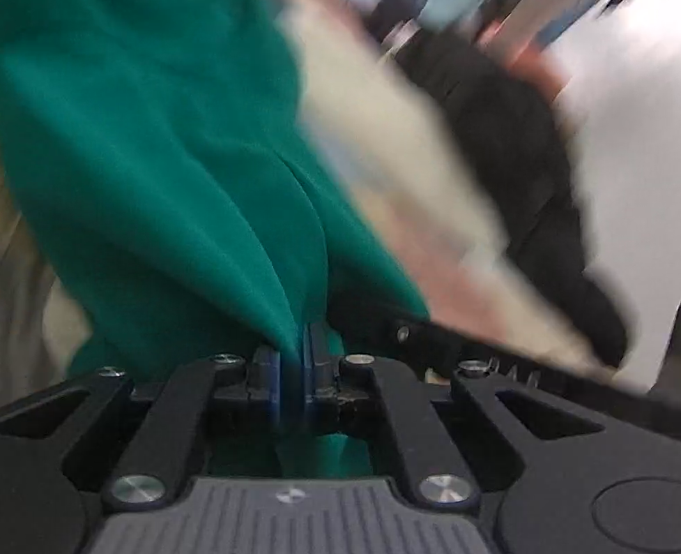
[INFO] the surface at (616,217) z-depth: 1919 millimetres
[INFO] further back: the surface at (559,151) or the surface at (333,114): The surface at (559,151)
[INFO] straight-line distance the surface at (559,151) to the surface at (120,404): 1017 millimetres
